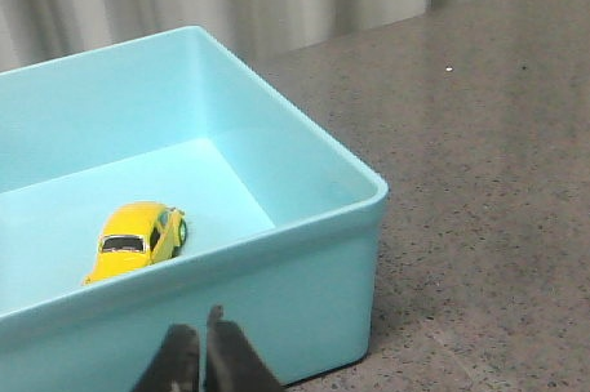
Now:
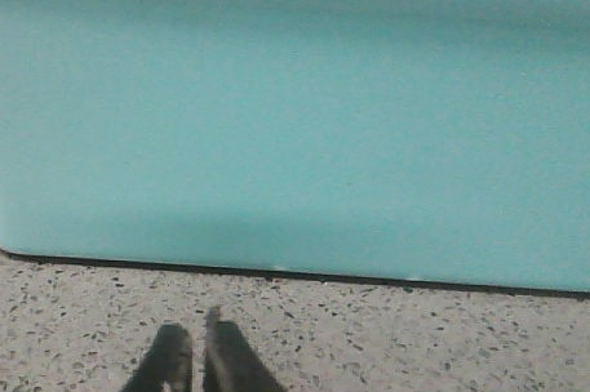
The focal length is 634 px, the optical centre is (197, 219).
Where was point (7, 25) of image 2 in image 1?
out of view
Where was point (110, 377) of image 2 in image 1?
out of view
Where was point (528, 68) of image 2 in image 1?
[213, 300]
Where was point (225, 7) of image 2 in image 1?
[34, 338]
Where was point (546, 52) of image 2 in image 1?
[218, 290]
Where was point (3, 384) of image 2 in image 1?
out of view
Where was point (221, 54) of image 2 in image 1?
[43, 357]
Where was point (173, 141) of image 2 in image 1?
out of view
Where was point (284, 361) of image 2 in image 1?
out of view
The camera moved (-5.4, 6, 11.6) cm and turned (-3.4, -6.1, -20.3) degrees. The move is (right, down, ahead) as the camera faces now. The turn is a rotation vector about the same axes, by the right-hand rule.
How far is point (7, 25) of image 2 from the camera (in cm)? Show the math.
Match in image 1: out of view, so can't triangulate
Estimated depth ≈ 15.0 cm
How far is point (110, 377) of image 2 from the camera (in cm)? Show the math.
Match in image 1: out of view, so can't triangulate
Estimated depth ≈ 16.6 cm
